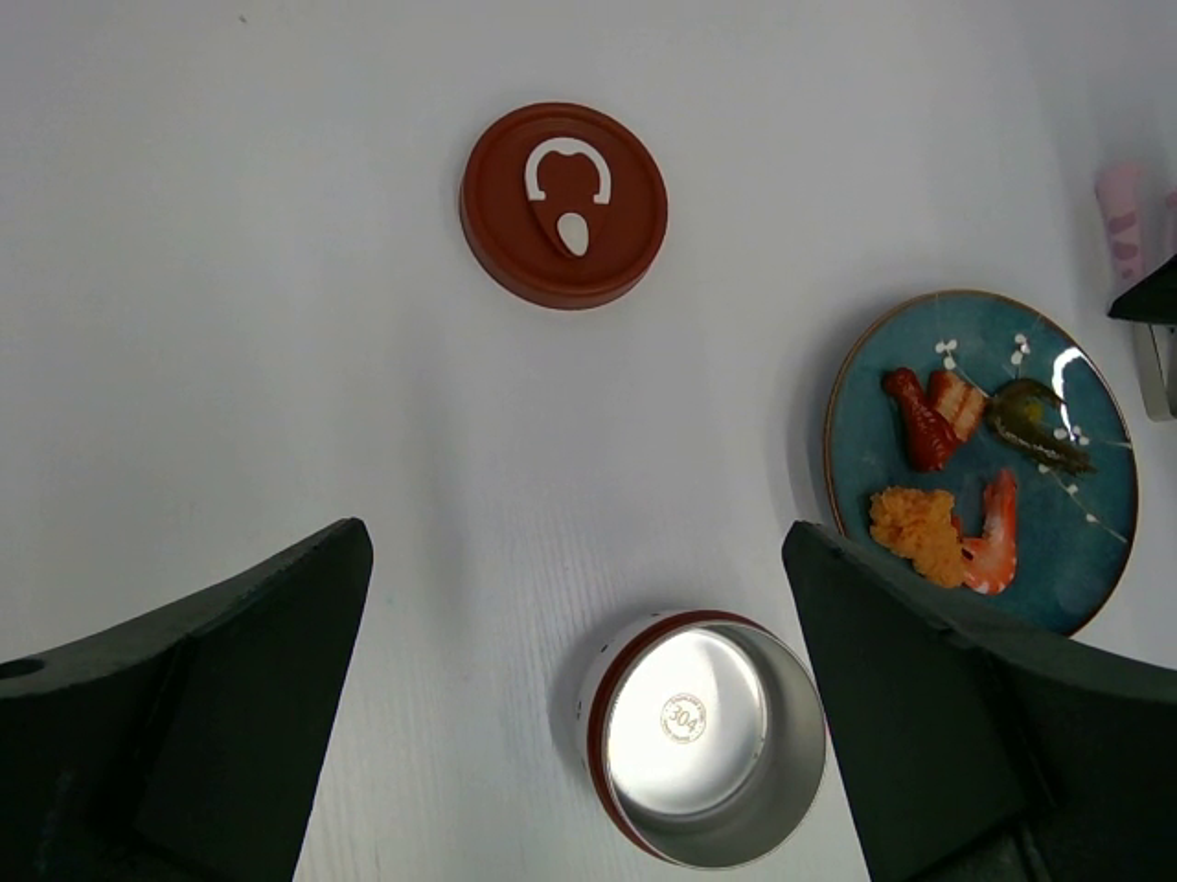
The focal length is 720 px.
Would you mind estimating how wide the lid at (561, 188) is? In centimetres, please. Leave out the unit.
11.1

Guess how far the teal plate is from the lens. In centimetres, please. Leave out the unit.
43.6

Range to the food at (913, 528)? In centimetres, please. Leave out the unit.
37.7

